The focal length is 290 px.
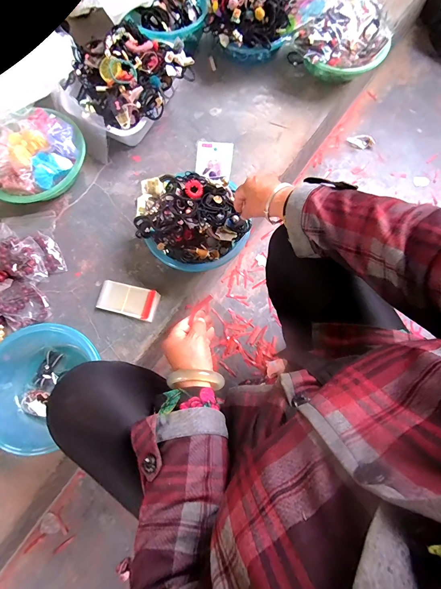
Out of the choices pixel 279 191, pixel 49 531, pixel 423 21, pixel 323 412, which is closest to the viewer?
pixel 323 412

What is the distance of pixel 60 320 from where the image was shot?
63.1 centimetres

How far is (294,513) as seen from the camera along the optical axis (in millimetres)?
191

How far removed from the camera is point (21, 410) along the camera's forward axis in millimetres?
577

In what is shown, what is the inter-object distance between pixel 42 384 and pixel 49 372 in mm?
26

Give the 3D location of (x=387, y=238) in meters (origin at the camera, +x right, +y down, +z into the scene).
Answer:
(0.178, -0.059, 0.313)

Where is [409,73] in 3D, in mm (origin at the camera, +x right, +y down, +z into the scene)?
(677, -794, 1055)

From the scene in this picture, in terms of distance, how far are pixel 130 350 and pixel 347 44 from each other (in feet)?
2.873

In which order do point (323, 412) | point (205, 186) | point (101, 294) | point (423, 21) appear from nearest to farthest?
point (323, 412)
point (205, 186)
point (101, 294)
point (423, 21)

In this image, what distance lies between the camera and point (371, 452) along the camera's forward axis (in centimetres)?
19.1

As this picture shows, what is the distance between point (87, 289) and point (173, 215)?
26.5cm

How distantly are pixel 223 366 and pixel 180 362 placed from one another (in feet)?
1.419

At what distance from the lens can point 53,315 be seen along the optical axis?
24.84 inches

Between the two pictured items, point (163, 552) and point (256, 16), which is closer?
point (163, 552)

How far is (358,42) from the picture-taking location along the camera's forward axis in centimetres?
70.0

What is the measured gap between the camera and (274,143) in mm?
754

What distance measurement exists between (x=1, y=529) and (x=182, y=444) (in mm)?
521

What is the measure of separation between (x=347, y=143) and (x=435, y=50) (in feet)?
1.698

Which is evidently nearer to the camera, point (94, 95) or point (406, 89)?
point (94, 95)

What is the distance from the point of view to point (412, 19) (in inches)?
39.70

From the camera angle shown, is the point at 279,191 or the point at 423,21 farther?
the point at 423,21

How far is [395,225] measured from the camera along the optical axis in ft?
1.032

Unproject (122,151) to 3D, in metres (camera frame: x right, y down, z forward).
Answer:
(-0.248, -0.360, 0.741)
